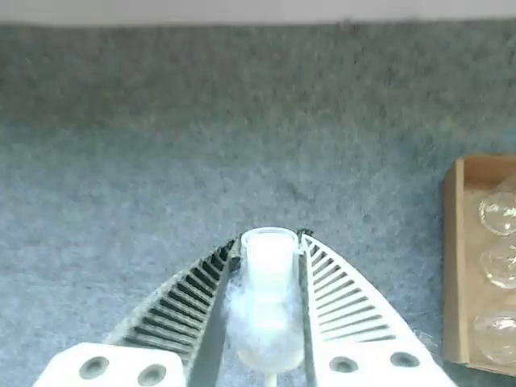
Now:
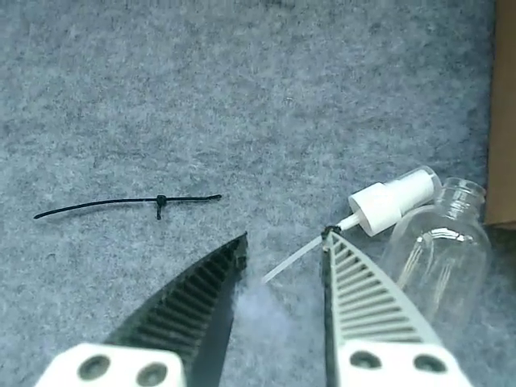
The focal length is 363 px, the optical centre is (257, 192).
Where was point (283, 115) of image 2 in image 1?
hidden
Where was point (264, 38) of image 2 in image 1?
[294, 221]
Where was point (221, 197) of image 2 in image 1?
hidden
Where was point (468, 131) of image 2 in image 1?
[429, 291]
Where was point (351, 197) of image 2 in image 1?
hidden
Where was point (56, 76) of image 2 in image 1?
[156, 241]
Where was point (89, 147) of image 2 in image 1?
hidden
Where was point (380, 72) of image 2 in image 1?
[370, 248]
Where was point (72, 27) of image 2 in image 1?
[167, 207]
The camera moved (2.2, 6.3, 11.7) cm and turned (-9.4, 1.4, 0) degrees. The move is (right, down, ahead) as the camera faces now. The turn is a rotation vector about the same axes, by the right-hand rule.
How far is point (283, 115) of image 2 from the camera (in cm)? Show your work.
In image 1: hidden, so can't triangulate
Depth ≈ 20.6 cm
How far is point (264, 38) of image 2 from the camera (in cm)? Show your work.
In image 1: (294, 221)
Lens distortion: small
With the camera's turn undone = (294, 221) rotated by (9.4, -1.4, 0) degrees = (285, 161)
Disparity in y = 161 - 38 = 123 px
Pixels from centre = 161 - 192 = -31 px
Depth = (focal length * move down - pixels from centre * move ahead) / disparity = (363 * 6.3 - (-31) * 11.7) / 123 = (2286.9 - (-362.7)) / 123 = 2649.6 / 123 = 21.5 cm
